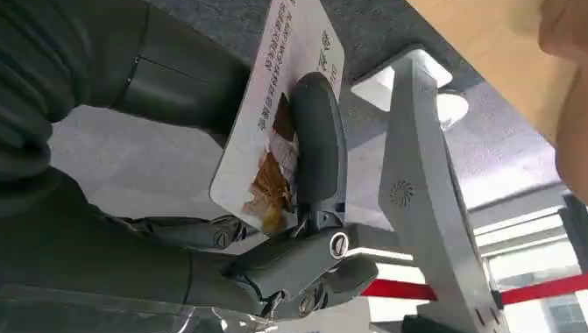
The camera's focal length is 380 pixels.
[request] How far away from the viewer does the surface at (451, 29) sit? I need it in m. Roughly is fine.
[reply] Roughly 0.29 metres.
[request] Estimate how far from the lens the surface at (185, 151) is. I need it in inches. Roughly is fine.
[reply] Roughly 73 inches.
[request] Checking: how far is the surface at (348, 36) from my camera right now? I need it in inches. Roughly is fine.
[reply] Roughly 49 inches.
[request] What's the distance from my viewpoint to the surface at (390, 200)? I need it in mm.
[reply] Roughly 1239 millimetres.
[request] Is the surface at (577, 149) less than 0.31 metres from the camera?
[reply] No.
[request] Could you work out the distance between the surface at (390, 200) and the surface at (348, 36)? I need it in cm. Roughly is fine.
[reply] Roughly 56 centimetres.
